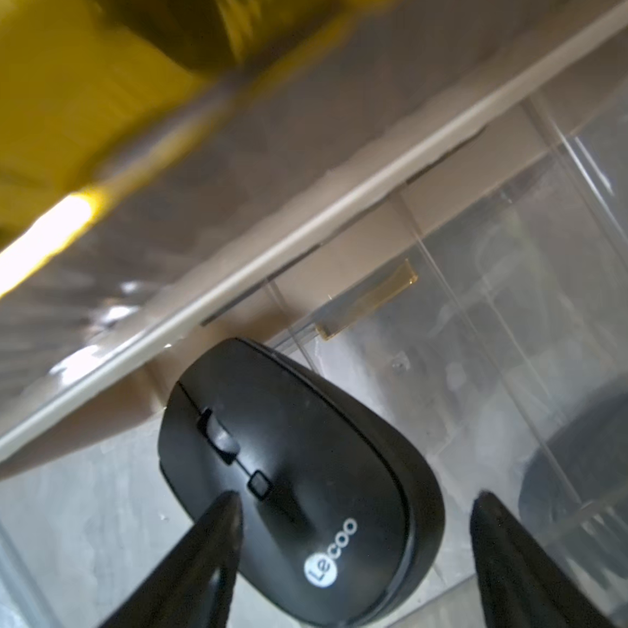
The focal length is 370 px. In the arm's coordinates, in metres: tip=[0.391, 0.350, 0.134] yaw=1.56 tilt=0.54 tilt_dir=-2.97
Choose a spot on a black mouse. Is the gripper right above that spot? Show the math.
Black mouse: at (265, 432)
Spot straight below the gripper: (359, 496)
Offset right in the picture ≈ -0.030 m
Offset up in the picture ≈ 0.013 m
Picture right, in the arm's axes = (cos(yaw), sin(yaw)) = (cos(1.56), sin(1.56)) = (0.011, 1.000)
Picture up, in the arm's axes = (-sin(yaw), cos(yaw)) = (-1.000, 0.011)
Move = offset right × picture right + offset up × picture up = -0.030 × (0.011, 1.000) + 0.013 × (-1.000, 0.011) = (-0.013, -0.030) m
Target = tip + move = (0.391, 0.350) + (-0.013, -0.030) = (0.378, 0.320) m
Distance to move = √((-0.013)² + (-0.030)²) = 0.033 m
Lined up (within 0.02 m)? 0.033 ≥ 0.02, so no
